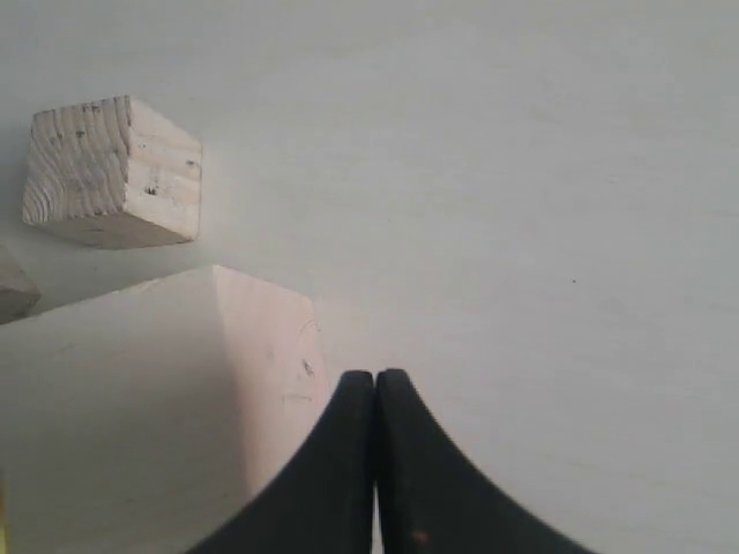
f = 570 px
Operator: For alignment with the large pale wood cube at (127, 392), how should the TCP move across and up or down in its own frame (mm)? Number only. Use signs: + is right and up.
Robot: (-72, -24)
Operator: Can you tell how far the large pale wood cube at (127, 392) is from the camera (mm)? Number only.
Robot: 170
